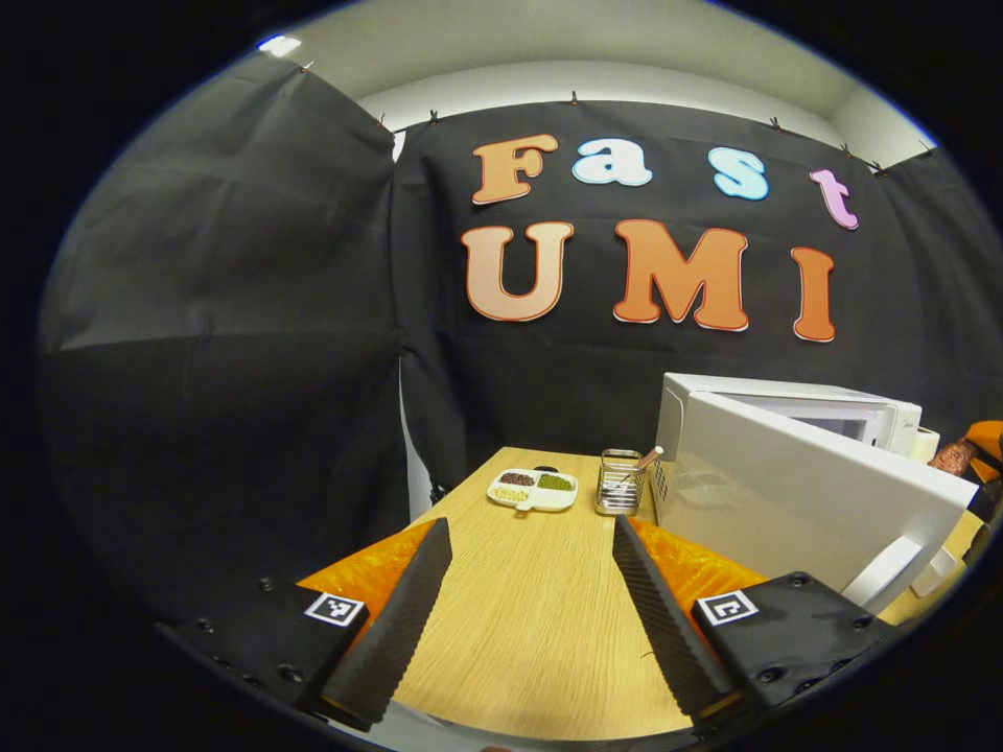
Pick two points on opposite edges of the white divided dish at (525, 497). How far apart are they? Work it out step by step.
Real size ≈ 15.9 cm
Edge pixels: (488, 487), (577, 494)
Apparent size = √((577 - 488)² + (494 - 487)²) = 89 px
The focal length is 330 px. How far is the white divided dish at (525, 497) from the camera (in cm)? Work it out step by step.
Depth = focal length × real size / apparent size = 330 × 15.9 / 89 = 59.0 cm
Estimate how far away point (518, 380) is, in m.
0.898
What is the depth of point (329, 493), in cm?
68.7
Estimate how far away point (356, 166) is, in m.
0.739
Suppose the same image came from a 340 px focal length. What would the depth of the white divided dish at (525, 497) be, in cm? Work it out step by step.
Depth = focal length × real size / apparent size = 340 × 15.9 / 89 = 60.7 cm
